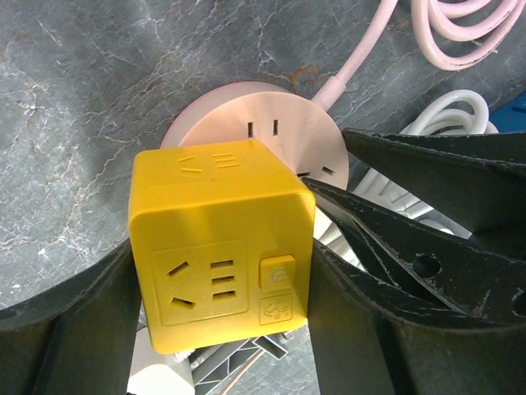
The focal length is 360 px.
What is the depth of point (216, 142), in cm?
16.2
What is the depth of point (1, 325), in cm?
6.1
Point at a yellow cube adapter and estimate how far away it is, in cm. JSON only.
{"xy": [221, 205], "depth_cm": 10.7}
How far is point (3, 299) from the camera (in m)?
0.198
